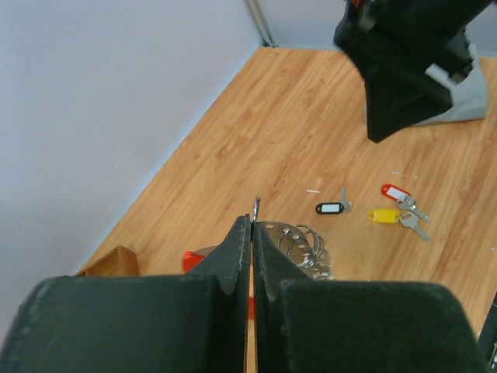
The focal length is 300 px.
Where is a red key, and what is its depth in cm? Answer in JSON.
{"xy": [390, 190], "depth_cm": 49.6}
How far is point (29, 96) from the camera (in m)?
0.548
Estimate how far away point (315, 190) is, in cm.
55.9
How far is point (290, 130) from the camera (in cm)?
66.6
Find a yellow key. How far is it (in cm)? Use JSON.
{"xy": [378, 215], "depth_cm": 47.7}
